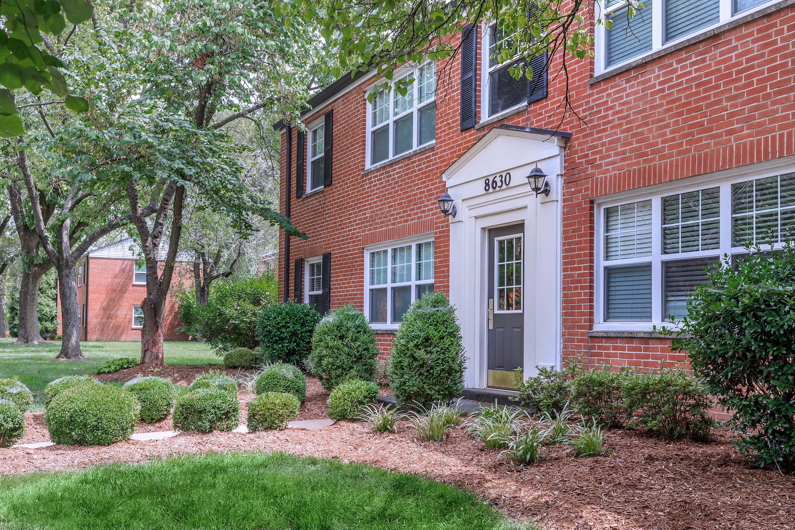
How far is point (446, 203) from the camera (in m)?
9.484
